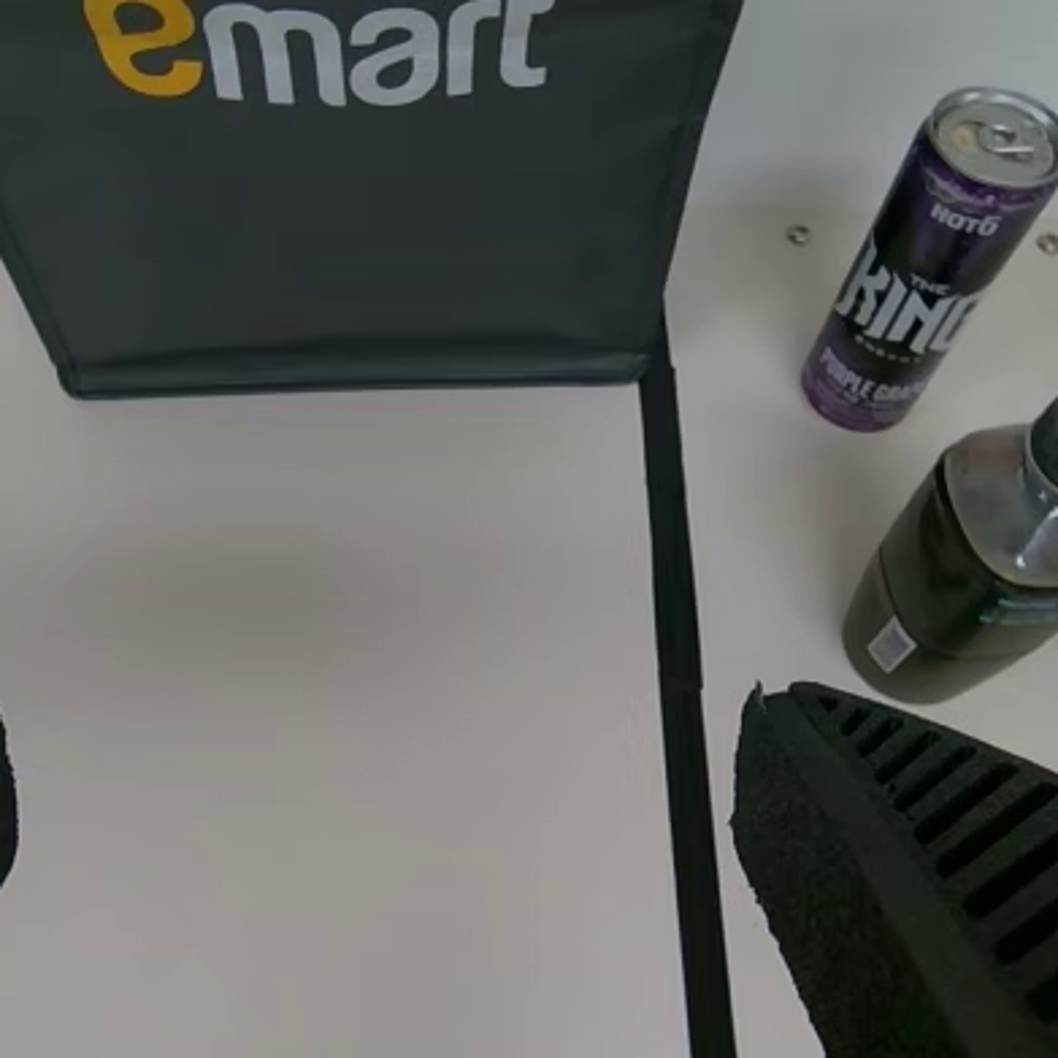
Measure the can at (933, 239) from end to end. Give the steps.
Actual size: about 15.5 cm
Edges: (819, 412), (1028, 99)
Size in the image = sqrt((1028 - 819)^2 + (412 - 99)^2) = 376 px
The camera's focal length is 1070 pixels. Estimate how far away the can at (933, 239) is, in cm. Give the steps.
Distance from the camera = focal length * actual size / size in the image = 1070 * 15.5 / 376 = 44.1 cm
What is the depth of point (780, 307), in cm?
56.2
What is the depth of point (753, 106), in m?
0.536
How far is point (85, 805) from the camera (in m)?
0.441
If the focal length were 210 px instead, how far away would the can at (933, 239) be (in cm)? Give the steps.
Distance from the camera = focal length * actual size / size in the image = 210 * 15.5 / 376 = 8.7 cm
